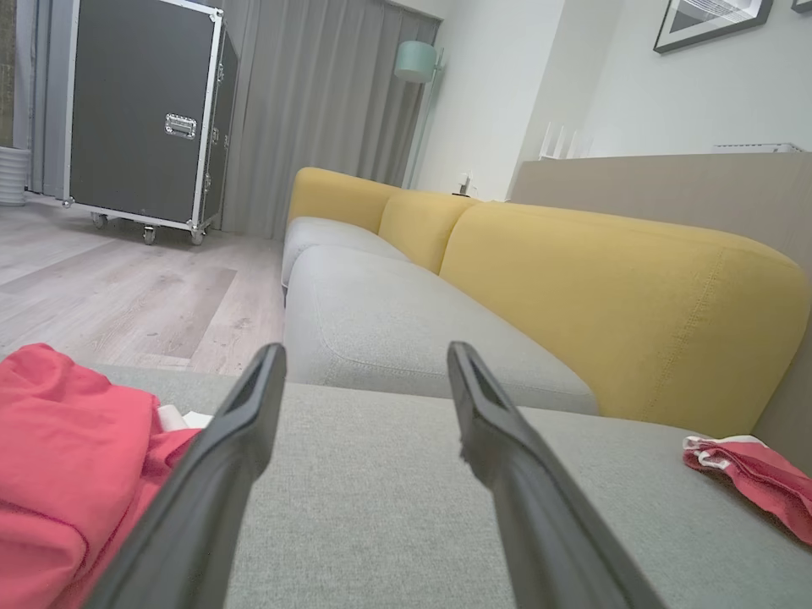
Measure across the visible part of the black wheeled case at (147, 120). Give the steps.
Real span ≈ 72.4 cm
Edges: (71, 116), (213, 124)
Span in the image = √((213 − 71)² + (124 − 116)²) = 142 px
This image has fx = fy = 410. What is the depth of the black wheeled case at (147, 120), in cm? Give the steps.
Distance = focal length × real span ÷ span in the image = 410 × 72.4 ÷ 142 = 209.0 cm
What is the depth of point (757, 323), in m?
0.699
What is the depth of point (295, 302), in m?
1.073
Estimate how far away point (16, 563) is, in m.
0.164
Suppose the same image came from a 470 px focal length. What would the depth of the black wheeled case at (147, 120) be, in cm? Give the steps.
Distance = focal length × real span ÷ span in the image = 470 × 72.4 ÷ 142 = 239.6 cm
